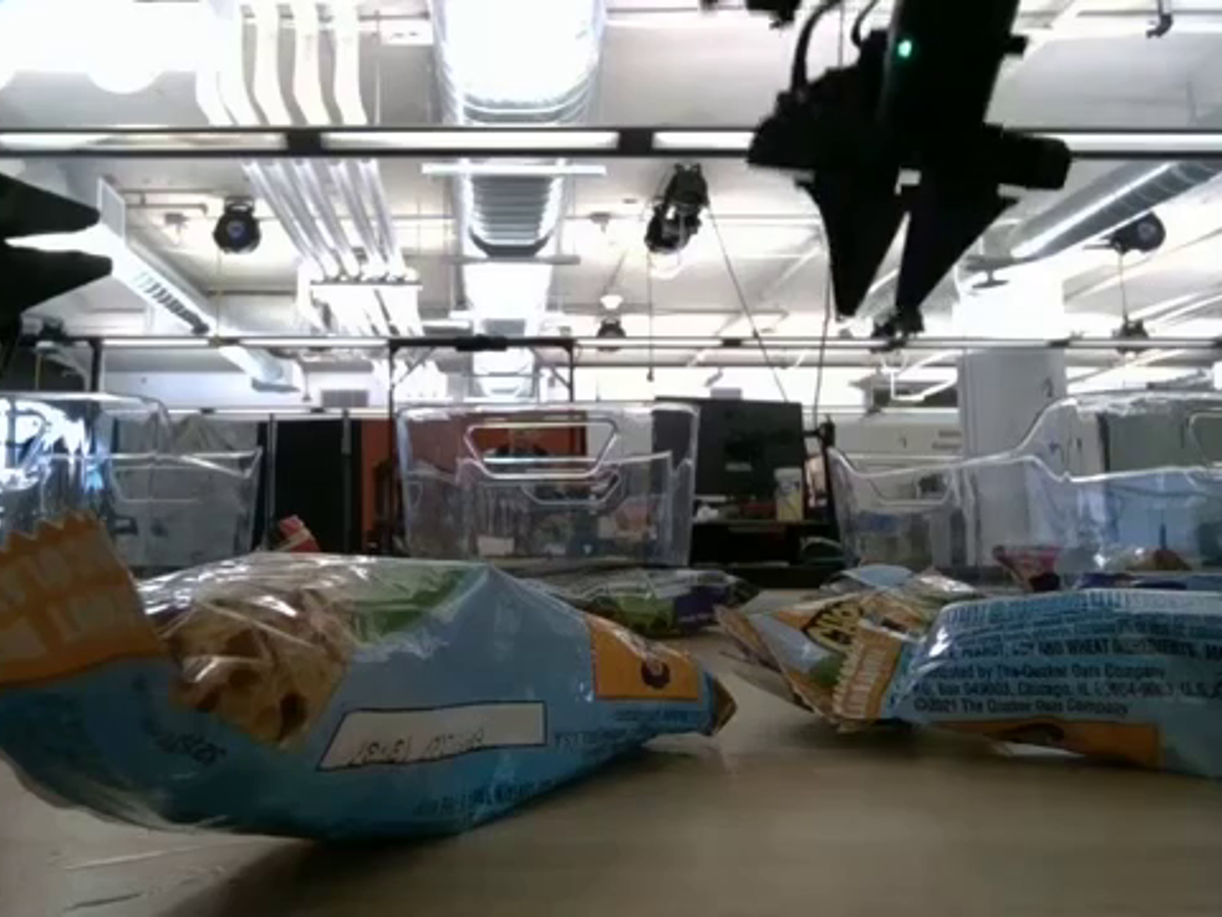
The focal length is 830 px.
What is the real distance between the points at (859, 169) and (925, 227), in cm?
11.1
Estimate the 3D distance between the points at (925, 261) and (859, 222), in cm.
6.4
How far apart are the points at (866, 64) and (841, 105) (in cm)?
2.2
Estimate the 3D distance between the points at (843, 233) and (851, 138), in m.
0.074
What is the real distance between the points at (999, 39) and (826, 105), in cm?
8.5
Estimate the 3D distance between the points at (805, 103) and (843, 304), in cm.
11.0
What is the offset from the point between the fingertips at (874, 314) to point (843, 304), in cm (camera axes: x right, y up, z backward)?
-2.4, 0.3, 1.5
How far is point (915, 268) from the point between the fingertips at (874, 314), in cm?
3.5
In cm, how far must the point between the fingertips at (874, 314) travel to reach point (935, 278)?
3.6
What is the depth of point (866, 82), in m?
0.434
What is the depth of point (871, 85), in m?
0.436
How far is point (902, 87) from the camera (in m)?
0.411
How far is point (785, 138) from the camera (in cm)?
39.8
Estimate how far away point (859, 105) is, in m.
0.435
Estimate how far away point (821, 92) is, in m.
0.449
